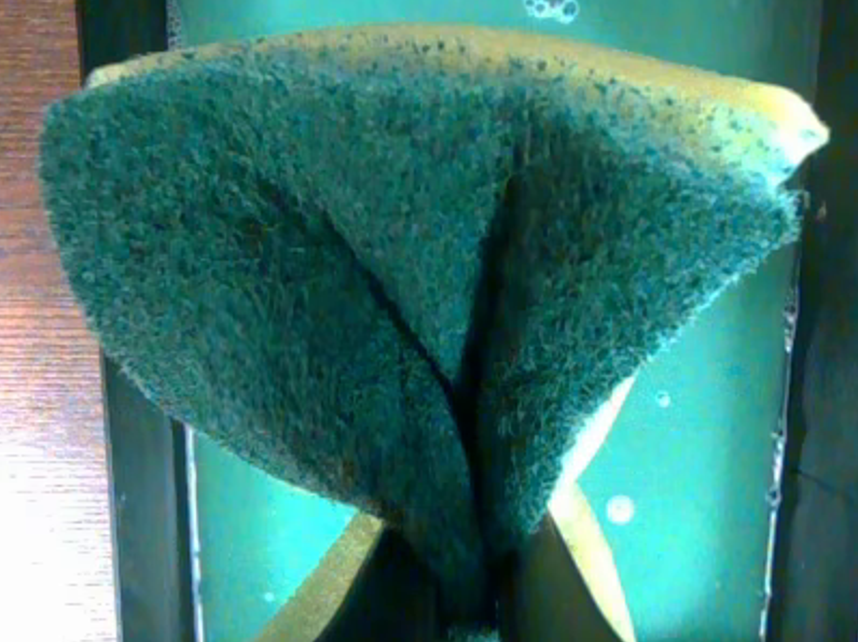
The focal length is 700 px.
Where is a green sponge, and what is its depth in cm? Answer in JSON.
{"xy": [404, 222], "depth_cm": 6.6}
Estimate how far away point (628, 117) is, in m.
0.063
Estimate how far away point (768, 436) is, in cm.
20.9
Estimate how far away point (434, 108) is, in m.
0.063
